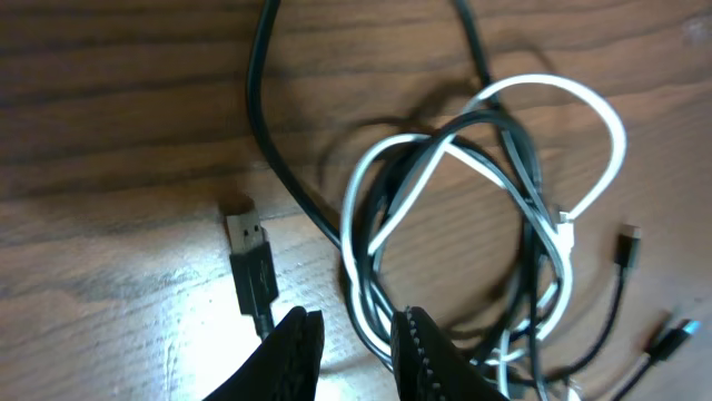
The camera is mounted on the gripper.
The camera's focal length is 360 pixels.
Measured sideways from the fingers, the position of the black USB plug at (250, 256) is four centimetres left.
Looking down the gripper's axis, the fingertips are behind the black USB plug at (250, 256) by three centimetres.
